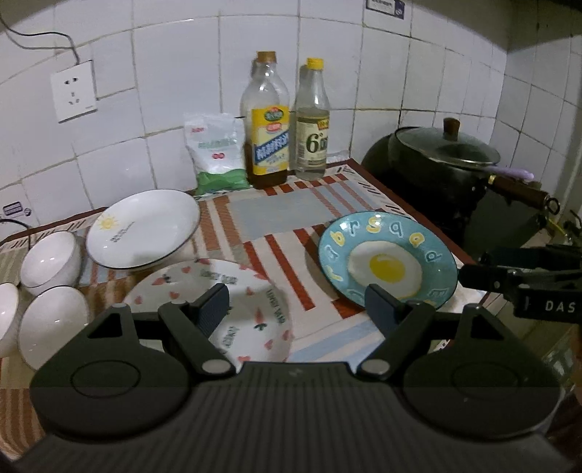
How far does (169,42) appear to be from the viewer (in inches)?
13.61

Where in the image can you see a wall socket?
(75, 91)

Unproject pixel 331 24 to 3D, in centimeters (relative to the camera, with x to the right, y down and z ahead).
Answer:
(7.6, -40.2, 43.3)

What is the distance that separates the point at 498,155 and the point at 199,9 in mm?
648

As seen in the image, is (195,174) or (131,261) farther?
(195,174)

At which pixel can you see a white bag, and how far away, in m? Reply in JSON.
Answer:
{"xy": [215, 153], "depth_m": 0.476}

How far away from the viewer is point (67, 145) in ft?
1.168

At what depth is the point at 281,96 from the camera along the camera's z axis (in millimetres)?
442

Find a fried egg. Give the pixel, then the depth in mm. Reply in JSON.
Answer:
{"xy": [387, 258], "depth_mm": 371}

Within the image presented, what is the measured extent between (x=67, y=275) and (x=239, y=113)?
41.0cm

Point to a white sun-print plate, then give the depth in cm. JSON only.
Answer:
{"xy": [146, 227], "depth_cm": 41.6}

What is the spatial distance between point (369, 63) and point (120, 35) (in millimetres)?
512

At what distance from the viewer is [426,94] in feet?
2.068

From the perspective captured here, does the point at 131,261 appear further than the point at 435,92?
No

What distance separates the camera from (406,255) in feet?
1.239

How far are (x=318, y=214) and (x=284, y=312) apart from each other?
0.746ft

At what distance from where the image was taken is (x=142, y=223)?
1.397ft

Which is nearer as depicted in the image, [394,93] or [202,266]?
[202,266]

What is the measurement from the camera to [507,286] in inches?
5.12

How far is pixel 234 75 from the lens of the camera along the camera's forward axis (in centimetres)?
43.3

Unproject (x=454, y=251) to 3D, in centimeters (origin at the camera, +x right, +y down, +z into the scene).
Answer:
(26.9, 4.6, 39.3)
